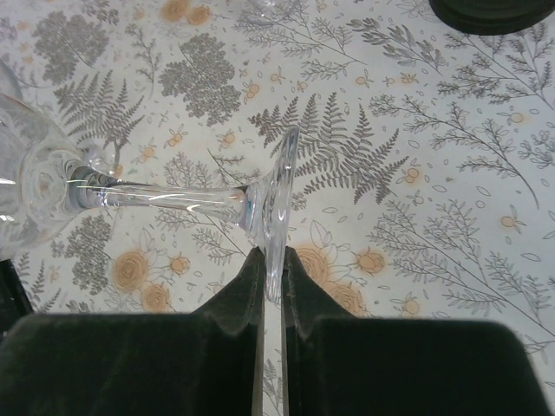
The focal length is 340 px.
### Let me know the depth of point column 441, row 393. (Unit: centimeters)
2.9

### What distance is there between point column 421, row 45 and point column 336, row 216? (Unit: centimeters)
18.3

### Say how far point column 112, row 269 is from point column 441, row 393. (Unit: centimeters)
36.0

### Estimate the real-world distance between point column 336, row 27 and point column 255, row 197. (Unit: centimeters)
29.5

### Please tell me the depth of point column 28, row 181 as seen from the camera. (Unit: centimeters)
12.5

